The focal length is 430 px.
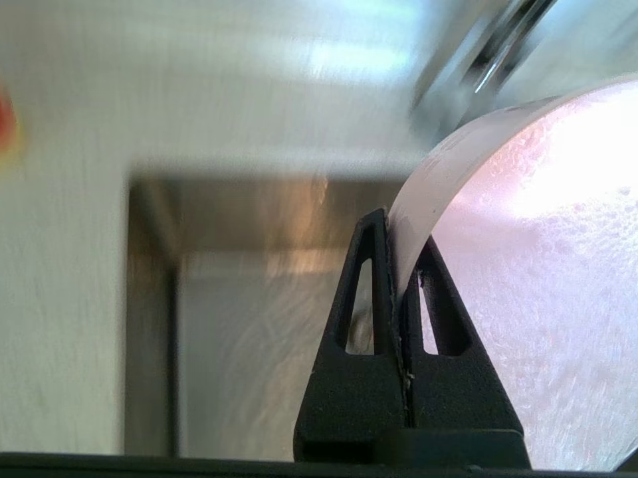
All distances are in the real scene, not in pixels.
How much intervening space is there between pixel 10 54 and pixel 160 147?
0.444 ft

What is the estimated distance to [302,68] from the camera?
1.328ft

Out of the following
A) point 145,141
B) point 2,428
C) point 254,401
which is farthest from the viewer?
point 254,401

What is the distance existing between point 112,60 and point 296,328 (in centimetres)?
32.1

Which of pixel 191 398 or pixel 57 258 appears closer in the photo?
pixel 57 258

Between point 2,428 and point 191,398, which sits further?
point 191,398

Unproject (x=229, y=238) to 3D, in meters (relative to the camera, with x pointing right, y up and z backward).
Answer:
(-0.093, 0.001, -0.461)

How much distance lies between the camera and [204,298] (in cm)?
49.8

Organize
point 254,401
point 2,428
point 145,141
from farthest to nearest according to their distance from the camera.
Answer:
point 254,401 → point 145,141 → point 2,428

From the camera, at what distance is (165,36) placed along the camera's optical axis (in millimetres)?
373

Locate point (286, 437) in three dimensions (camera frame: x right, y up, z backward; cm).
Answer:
(-3.5, -21.4, -46.5)

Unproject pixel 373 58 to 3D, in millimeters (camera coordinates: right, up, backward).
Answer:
(52, 170, -408)

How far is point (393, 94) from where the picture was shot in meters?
0.422

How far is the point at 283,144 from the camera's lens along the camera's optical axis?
1.222 ft

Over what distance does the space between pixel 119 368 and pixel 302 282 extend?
278 millimetres

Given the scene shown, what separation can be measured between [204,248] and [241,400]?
0.168 m

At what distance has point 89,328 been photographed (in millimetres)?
270

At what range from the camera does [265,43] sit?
38.8 centimetres

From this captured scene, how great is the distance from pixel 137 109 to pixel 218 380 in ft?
0.925

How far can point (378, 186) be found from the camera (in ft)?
1.334

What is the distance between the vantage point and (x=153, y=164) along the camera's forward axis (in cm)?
33.8

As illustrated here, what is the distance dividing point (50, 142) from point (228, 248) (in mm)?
199
